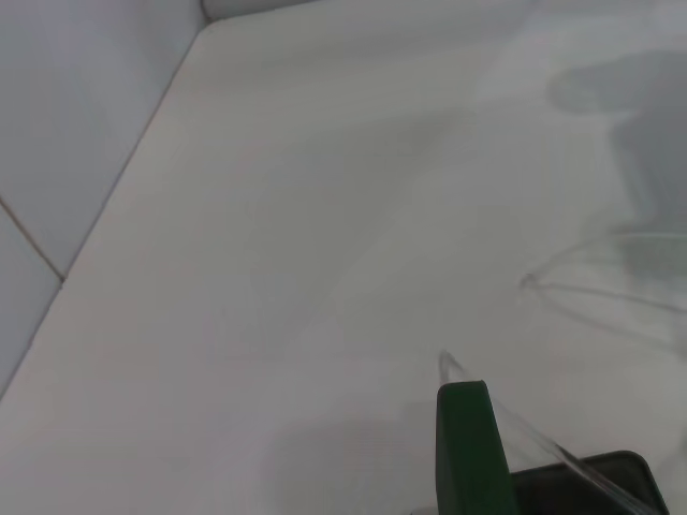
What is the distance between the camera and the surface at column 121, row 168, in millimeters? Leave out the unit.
537
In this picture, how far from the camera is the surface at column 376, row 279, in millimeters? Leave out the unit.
387
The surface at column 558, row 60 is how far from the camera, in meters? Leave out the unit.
0.503
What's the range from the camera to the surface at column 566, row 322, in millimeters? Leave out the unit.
333
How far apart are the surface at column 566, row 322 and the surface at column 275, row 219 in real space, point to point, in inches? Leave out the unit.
8.1
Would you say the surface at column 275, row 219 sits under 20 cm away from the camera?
No.
